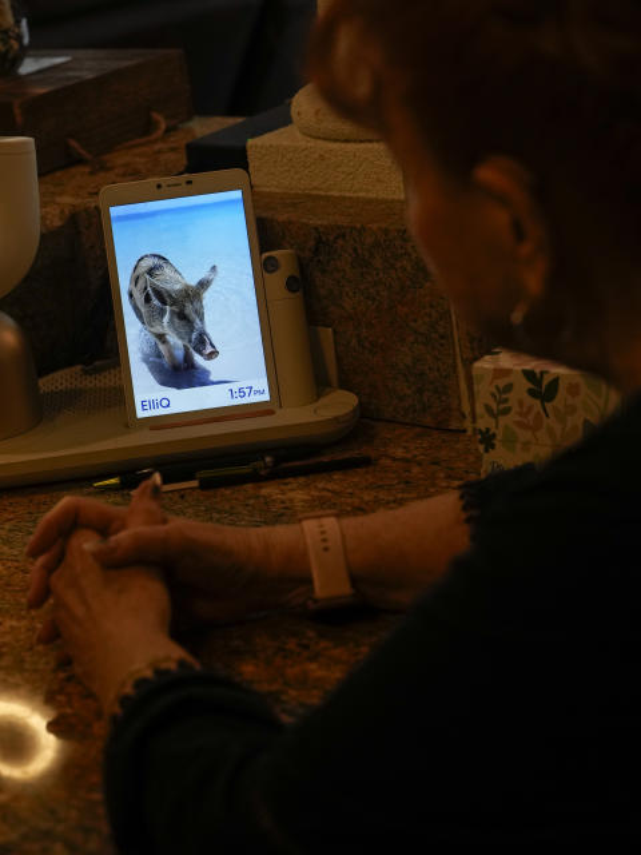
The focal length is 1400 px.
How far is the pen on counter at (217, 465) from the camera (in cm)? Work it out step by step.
Endpoints: (90, 485), (317, 451)
Physical size ≈ 23.1 cm
Apparent size = √((317 - 90)² + (485 - 451)²) = 230 px
Distance from the camera = focal length · physical size / apparent size = 1400 · 23.1 / 230 = 140.6 cm
